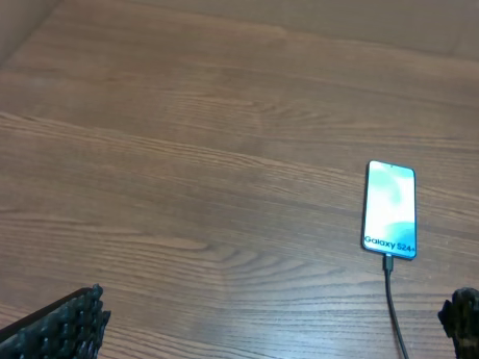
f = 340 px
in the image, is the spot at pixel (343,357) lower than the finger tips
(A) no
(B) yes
(B)

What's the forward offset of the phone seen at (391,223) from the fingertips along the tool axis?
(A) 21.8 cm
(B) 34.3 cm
(B)

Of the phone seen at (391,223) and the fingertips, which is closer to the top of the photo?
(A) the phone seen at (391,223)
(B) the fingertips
(A)

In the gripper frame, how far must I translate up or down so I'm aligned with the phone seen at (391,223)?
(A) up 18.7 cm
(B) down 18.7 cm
(B)

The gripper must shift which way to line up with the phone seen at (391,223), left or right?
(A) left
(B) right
(B)

